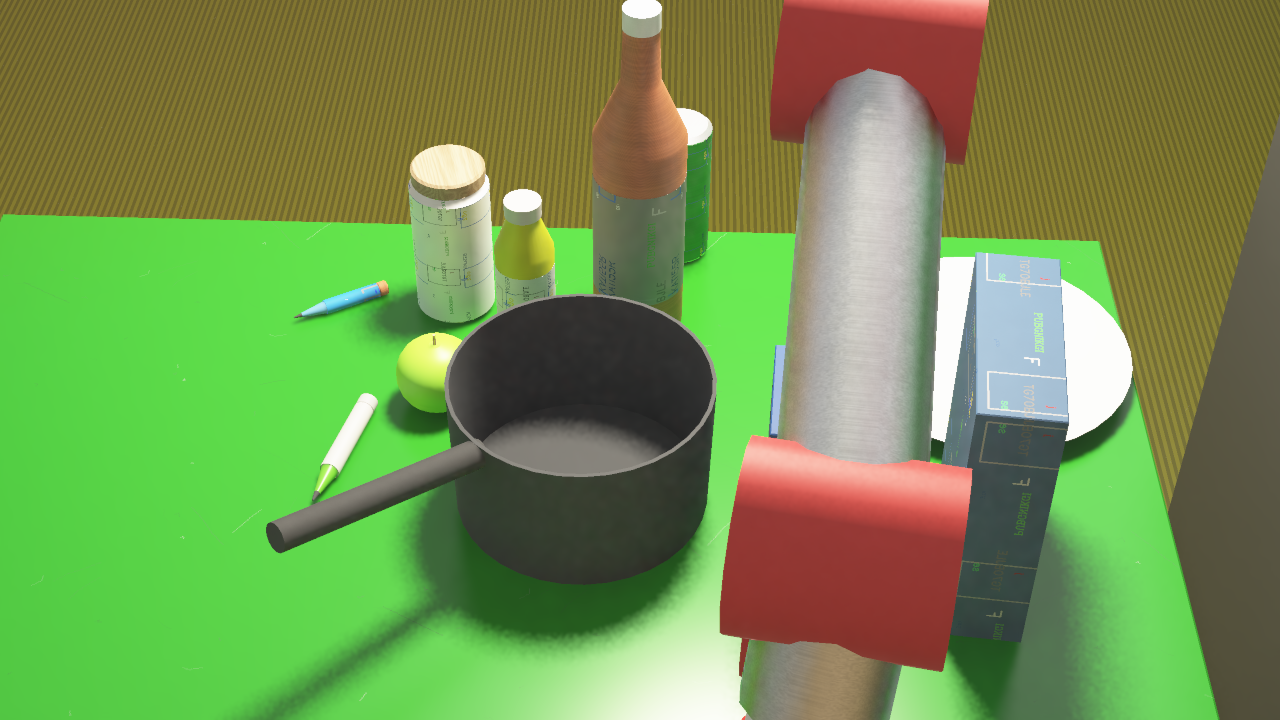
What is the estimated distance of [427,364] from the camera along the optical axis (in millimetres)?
1498

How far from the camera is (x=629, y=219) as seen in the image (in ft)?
4.986

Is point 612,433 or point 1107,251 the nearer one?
point 612,433

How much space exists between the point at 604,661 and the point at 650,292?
351 millimetres

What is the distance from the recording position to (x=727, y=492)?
1474 millimetres

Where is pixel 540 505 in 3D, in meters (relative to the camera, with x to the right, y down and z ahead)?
(-0.070, 0.103, 1.349)

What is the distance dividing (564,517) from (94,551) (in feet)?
1.185

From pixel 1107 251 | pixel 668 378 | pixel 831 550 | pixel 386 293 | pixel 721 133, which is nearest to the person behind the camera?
pixel 831 550

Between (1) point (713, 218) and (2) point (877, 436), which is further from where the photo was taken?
(1) point (713, 218)

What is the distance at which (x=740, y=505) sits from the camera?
719 mm

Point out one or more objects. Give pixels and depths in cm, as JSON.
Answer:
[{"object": "bottle", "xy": [640, 175], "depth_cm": 149.0}, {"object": "pot", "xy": [561, 418], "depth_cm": 152.9}]

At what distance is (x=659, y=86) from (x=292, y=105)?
201.5cm

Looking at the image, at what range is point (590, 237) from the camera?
1.712 meters

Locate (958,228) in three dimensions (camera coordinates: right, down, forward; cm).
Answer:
(52.2, -21.6, 312.6)

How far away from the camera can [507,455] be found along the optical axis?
4.910ft

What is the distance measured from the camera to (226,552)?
142.2cm

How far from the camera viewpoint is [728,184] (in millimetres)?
3209

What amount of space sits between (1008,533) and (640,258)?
0.407 meters
